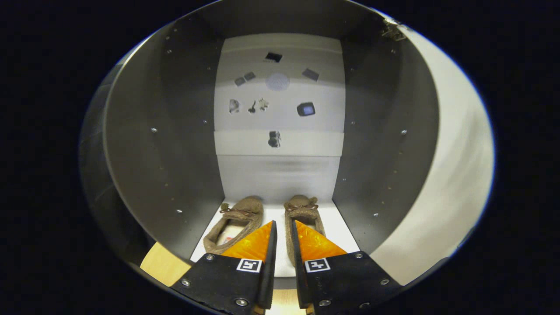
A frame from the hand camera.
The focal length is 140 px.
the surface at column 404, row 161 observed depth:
5.7 inches
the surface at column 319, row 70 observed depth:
11.7 inches
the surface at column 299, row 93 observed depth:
12.7 inches
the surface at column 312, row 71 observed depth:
11.8 inches
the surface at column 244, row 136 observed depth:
13.8 inches
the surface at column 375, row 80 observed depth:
7.0 inches
